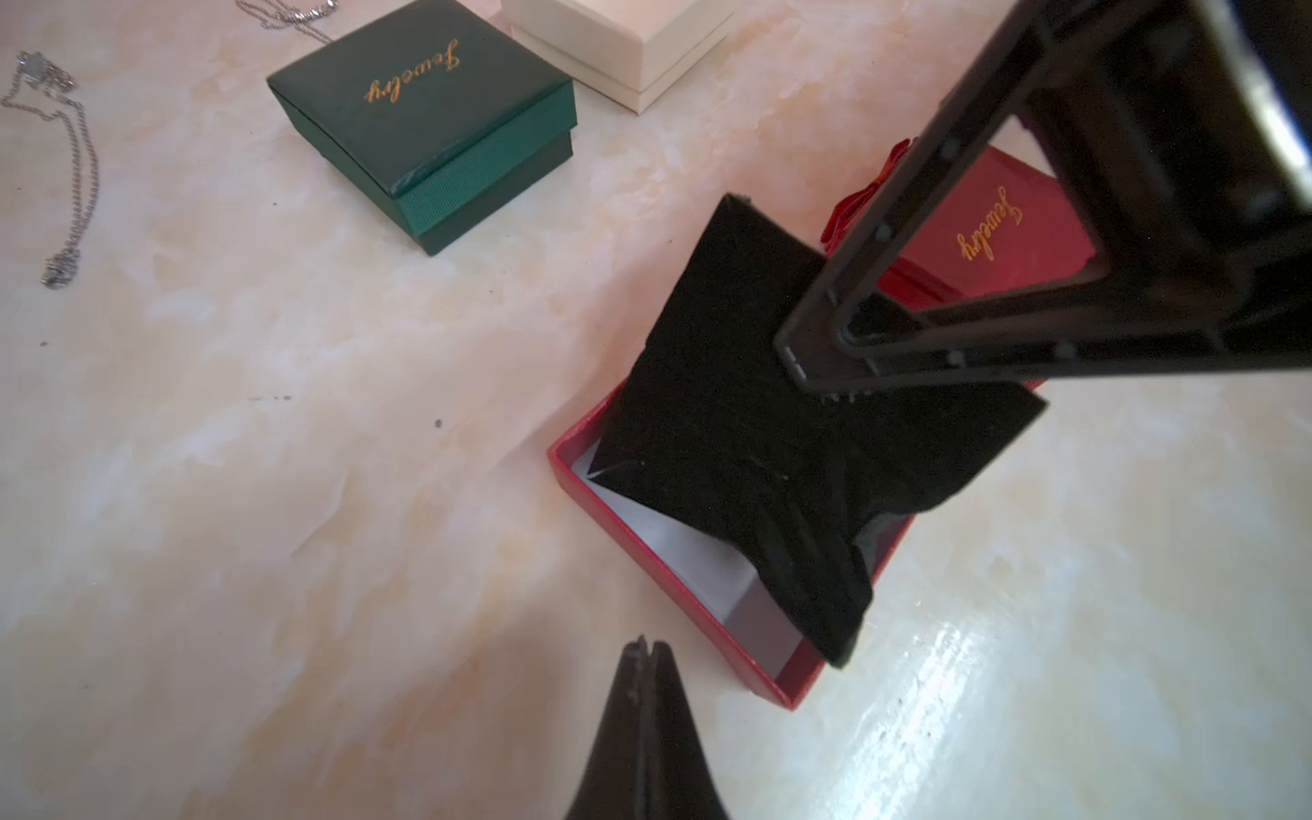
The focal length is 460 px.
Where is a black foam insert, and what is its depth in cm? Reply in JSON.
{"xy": [776, 468], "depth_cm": 10.3}
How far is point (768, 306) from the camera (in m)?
0.097
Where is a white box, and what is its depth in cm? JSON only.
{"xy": [626, 46], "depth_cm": 20.0}
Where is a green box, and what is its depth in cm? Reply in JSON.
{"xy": [426, 104], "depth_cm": 17.1}
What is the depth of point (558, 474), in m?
0.137
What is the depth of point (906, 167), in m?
0.072
